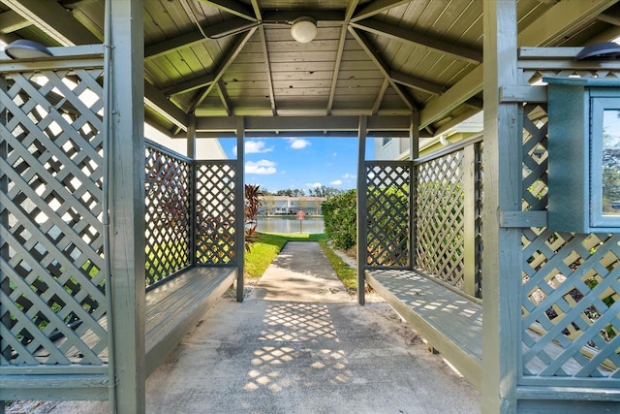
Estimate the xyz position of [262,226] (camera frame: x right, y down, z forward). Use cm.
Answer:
(-296, 120, 1633)

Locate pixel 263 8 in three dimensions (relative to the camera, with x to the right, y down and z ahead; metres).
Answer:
(-0.46, -1.94, 2.58)

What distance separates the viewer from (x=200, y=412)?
5.75ft

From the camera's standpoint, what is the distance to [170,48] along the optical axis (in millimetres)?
2674

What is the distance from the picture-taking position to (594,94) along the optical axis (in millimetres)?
1249

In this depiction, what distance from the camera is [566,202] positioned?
130cm

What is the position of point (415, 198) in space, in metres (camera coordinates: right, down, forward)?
(1.48, -0.12, 3.73)

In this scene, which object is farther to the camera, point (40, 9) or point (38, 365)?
point (40, 9)

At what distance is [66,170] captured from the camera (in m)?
1.47

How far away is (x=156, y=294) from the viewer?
2.60 m

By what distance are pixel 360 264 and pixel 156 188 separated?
2803 mm

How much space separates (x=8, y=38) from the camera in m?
1.96

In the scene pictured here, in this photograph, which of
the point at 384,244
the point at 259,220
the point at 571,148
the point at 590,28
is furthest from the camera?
the point at 259,220

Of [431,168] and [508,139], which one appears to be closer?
[508,139]

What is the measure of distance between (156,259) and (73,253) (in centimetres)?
80

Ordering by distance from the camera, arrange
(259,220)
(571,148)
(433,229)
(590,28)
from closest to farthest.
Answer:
1. (571,148)
2. (590,28)
3. (433,229)
4. (259,220)

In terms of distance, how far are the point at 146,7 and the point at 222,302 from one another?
349 centimetres

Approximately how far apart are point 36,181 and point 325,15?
2707mm

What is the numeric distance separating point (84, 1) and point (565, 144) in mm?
3167

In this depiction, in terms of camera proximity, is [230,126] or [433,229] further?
[230,126]

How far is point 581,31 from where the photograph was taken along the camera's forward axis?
6.93 ft

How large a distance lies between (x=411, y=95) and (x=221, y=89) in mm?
2648

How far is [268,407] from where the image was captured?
70.3 inches
